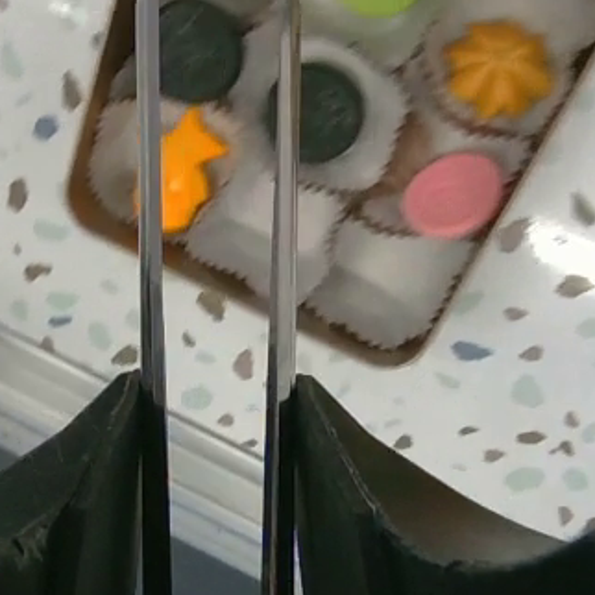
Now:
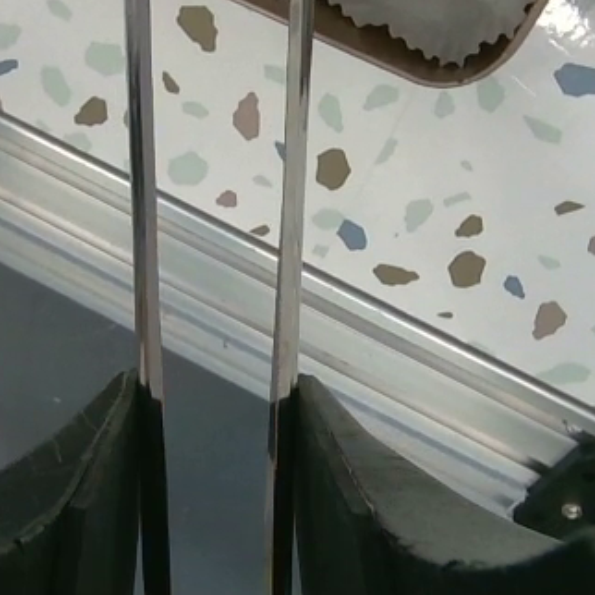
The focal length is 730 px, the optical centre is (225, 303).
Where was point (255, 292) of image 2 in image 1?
[246, 491]
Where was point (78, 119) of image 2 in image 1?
[114, 360]
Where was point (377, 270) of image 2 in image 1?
hidden
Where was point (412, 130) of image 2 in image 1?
[361, 377]
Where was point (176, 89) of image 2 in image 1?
[192, 344]
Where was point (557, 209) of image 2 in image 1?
[461, 431]
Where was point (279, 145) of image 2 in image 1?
[267, 384]
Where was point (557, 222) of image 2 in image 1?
[461, 440]
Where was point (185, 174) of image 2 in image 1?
[195, 402]
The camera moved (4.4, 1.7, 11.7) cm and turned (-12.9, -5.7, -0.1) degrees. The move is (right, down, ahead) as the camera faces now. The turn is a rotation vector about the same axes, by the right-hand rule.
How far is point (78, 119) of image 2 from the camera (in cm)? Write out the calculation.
In image 1: (114, 360)
Lens distortion: small
With the camera's turn undone = (114, 360) rotated by (12.9, 5.7, 0.1) degrees = (187, 195)
Disparity in x = 187 - 78 = 109 px
Pixels from centre = 187 - 225 = -38 px
Depth = (focal length × move right - pixels from centre × move ahead) / disparity = (730 × 4.4 - (-38) × 11.7) / 109 = (3212 - (-444.6)) / 109 = 3656.6 / 109 = 33.5 cm
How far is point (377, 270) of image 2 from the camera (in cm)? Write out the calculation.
In image 1: hidden, so can't triangulate
Estimated depth ≈ 32.2 cm
